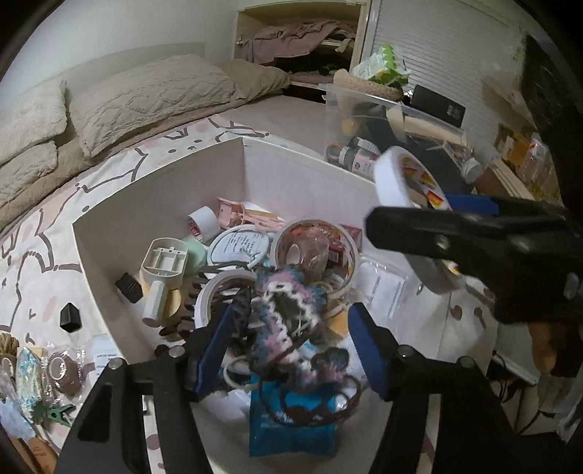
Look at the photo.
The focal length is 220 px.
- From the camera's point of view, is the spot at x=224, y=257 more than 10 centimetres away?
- yes
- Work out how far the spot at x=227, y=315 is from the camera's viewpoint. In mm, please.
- Maybe 106 millimetres.
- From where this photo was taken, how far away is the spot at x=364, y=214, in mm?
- 251 millimetres or so.
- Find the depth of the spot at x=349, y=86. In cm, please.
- 32.3 centimetres or so.
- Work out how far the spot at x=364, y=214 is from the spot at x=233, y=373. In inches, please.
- It comes to 8.5 inches.
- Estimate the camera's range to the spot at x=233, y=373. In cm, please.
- Maybe 14.9 centimetres.
